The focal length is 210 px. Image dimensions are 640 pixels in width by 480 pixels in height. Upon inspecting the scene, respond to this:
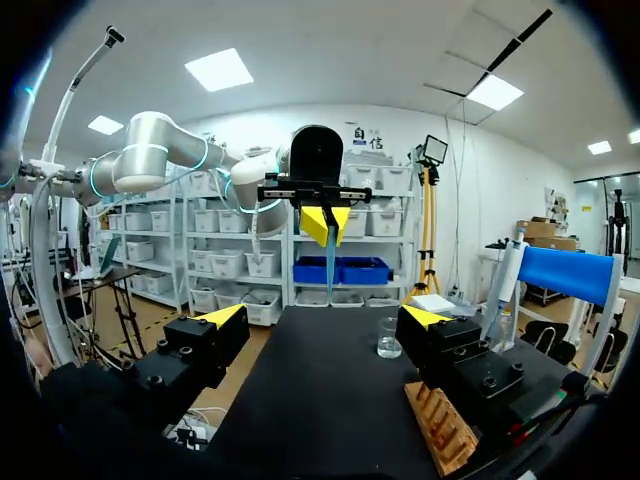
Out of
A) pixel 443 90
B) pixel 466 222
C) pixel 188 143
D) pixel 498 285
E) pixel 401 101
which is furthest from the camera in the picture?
pixel 466 222

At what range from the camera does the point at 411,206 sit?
2102mm

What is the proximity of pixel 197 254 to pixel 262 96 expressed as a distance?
2016 millimetres

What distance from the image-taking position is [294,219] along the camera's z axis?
193.4cm

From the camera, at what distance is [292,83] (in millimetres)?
1921

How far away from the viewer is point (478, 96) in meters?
1.579

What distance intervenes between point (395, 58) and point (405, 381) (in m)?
2.279

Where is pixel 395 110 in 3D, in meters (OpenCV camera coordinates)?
(0.932, -1.611, 2.314)

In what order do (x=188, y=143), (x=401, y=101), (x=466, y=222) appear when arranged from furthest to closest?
(x=466, y=222) > (x=401, y=101) > (x=188, y=143)

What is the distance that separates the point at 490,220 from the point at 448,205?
809 millimetres

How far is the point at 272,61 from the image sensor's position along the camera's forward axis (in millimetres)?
1506

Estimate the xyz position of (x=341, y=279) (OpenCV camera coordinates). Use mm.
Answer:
(153, 408, 1844)

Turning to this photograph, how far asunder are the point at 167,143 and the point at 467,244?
301.1 centimetres

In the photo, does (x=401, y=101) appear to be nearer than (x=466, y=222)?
Yes

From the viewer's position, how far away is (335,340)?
1.650 feet

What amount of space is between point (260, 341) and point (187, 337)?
1912 millimetres

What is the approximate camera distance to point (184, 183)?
6.568ft

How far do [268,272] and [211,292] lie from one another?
0.680 metres

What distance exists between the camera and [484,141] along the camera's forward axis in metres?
2.270

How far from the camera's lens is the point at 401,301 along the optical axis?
85.73 inches

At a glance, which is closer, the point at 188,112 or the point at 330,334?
the point at 330,334

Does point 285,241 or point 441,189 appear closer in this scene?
point 285,241

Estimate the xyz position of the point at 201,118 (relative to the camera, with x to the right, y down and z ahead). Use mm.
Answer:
(-1836, -1721, 2420)
